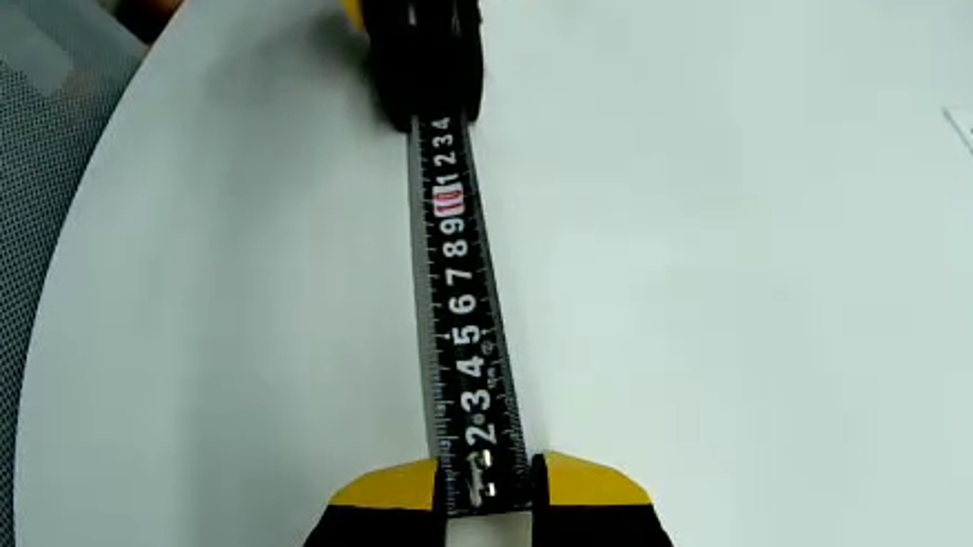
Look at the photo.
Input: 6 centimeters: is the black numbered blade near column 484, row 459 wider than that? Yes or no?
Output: No.
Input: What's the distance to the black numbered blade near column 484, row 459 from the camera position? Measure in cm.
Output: Approx. 11.5 centimeters.
